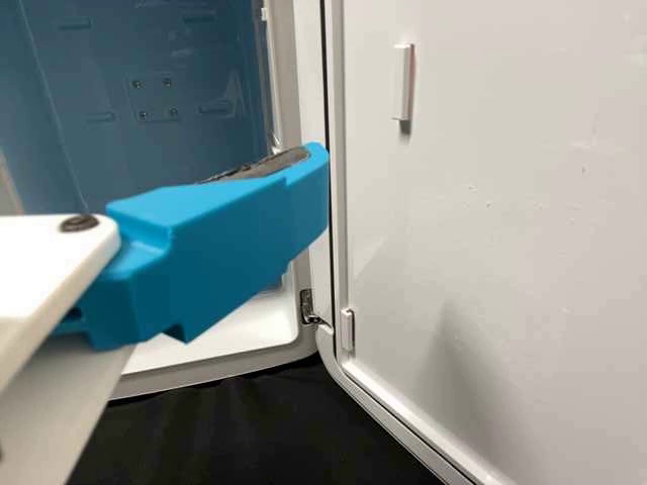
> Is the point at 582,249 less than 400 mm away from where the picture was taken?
yes
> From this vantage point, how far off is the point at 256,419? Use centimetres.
Somewhere near 34.1 cm.
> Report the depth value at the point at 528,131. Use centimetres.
Its depth is about 17.2 cm.
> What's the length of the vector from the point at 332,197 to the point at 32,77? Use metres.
Best guess: 0.333 m.
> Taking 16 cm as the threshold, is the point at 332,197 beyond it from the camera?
yes
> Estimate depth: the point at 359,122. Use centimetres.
24.7 cm.
